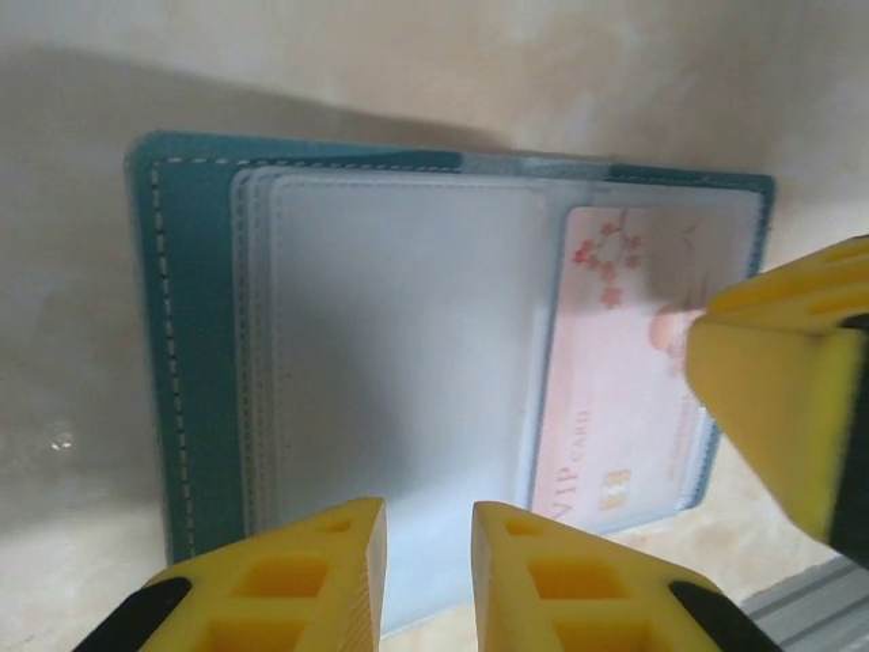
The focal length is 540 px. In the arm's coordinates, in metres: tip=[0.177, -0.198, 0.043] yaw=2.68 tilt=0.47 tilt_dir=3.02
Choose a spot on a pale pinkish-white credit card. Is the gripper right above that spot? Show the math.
Pale pinkish-white credit card: at (626, 431)
Spot straight below the gripper: (381, 460)
Offset right in the picture: about 0.068 m
Offset up in the picture: about -0.006 m (as if seen from straight overhead; perspective puts the point's pixel above the landing spot)
Picture right, in the arm's axes = (cos(yaw), sin(yaw)) = (cos(2.68), sin(2.68)) = (-0.895, 0.445)
Picture up, in the arm's axes = (-sin(yaw), cos(yaw)) = (-0.445, -0.895)
Move = offset right * picture right + offset up * picture up = 0.068 * (-0.895, 0.445) + (-0.006) * (-0.445, -0.895) = (-0.058, 0.036) m
Target = tip + move = (0.177, -0.198) + (-0.058, 0.036) = (0.119, -0.162) m
Length of the move = sqrt((-0.058)^2 + 0.036^2) = 0.068 m
Lined up (within 0.02 m)? 0.068 >= 0.02, so no
